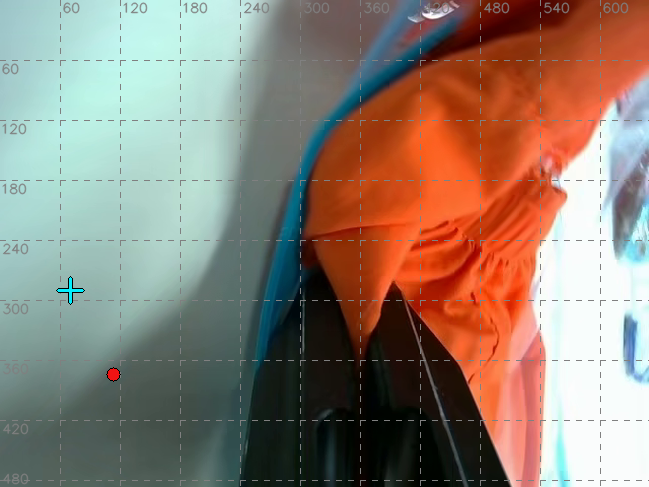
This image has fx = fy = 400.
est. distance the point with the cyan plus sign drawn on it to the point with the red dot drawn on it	1.7 centimeters
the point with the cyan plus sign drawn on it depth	7.1 centimeters
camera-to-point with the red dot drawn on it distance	7.4 centimeters
